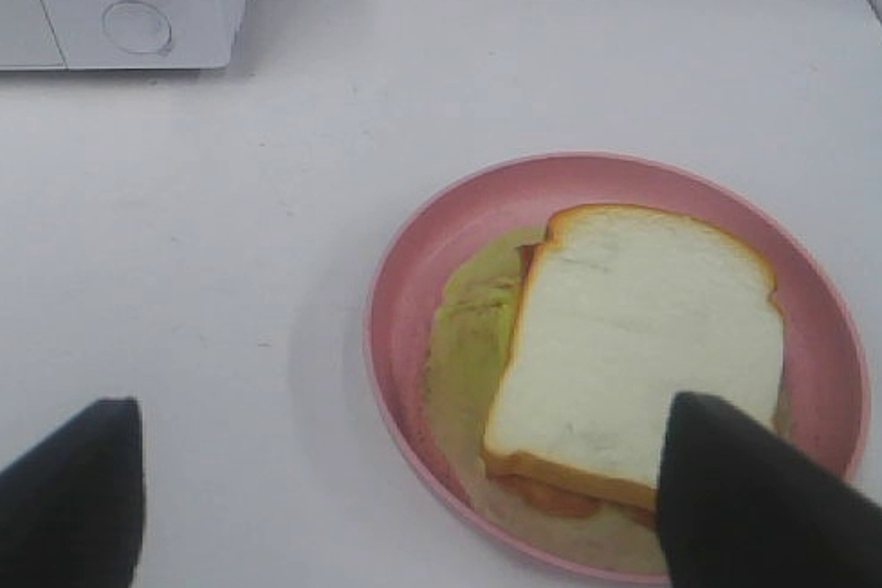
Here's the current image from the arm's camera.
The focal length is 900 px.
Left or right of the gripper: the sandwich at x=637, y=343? right
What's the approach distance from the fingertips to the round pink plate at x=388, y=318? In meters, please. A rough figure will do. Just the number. 0.26
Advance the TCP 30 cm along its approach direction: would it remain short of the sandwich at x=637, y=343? No
